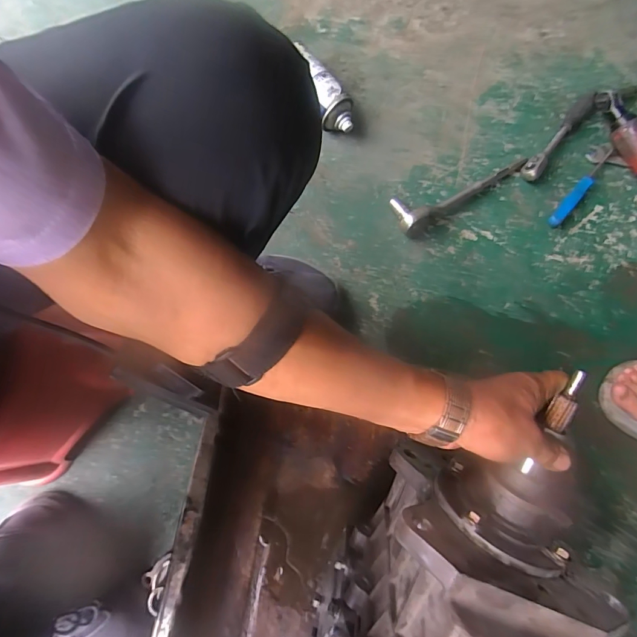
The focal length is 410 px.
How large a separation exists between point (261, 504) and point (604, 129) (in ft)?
2.58

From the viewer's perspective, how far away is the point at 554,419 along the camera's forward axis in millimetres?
313

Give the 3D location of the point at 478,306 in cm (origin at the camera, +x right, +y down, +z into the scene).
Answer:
(24.5, -1.8, 61.4)

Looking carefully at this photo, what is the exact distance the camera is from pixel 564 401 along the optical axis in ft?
1.02

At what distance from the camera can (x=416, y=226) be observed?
0.62 meters

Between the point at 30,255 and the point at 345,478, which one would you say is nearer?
the point at 30,255

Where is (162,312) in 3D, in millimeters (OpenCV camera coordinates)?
(-79, -3, 208)

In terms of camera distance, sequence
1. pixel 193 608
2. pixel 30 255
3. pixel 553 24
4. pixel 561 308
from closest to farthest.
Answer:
1. pixel 30 255
2. pixel 193 608
3. pixel 561 308
4. pixel 553 24

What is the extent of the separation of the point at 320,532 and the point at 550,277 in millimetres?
509

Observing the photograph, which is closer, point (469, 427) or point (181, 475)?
point (469, 427)

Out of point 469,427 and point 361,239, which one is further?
point 361,239

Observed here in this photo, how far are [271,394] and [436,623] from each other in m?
0.20

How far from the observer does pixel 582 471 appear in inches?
22.11

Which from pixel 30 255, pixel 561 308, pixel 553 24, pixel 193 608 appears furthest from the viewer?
pixel 553 24

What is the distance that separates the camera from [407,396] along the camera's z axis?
0.852ft

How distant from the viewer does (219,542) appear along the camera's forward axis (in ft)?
1.82

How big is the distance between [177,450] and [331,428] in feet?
0.73

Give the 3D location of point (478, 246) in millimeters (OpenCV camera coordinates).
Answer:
(250, -112, 630)

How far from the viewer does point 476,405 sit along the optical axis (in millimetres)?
275

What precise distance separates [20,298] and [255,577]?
460 mm

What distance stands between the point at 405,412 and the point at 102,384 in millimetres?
416

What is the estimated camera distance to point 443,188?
2.133 feet

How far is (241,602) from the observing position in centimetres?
54.4
